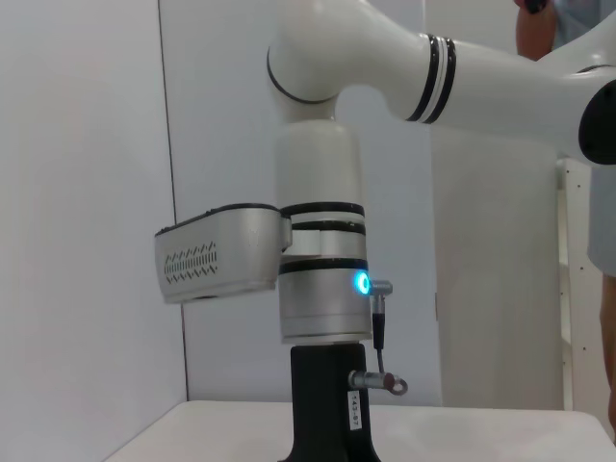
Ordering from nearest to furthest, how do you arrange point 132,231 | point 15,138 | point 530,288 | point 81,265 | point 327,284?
1. point 327,284
2. point 15,138
3. point 81,265
4. point 132,231
5. point 530,288

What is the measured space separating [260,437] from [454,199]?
50.16 inches

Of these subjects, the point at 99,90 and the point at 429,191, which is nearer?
the point at 99,90

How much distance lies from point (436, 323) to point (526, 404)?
1.19 meters

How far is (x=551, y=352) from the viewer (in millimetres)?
1863

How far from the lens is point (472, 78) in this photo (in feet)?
1.43

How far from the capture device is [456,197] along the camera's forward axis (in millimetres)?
1855

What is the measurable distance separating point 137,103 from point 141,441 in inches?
17.94

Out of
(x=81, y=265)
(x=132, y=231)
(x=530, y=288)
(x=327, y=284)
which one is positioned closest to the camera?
(x=327, y=284)

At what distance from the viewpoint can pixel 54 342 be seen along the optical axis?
0.63 meters

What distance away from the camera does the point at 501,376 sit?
187.9 cm

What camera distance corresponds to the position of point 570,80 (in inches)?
17.32

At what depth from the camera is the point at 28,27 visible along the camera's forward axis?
2.002ft

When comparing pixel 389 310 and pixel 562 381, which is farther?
pixel 562 381

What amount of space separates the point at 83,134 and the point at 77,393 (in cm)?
29.8

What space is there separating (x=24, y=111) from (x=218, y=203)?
13.86 inches

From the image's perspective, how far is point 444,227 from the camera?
1857 mm

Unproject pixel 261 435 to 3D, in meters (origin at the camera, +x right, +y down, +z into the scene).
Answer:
(-0.052, 0.263, 0.768)

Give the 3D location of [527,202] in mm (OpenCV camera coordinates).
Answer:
(708, -98, 1847)

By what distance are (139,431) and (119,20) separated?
0.55 metres

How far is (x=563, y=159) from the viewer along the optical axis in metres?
1.83

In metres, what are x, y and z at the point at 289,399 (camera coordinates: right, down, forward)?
(-0.019, 0.254, 0.900)

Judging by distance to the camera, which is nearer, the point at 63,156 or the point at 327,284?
the point at 327,284
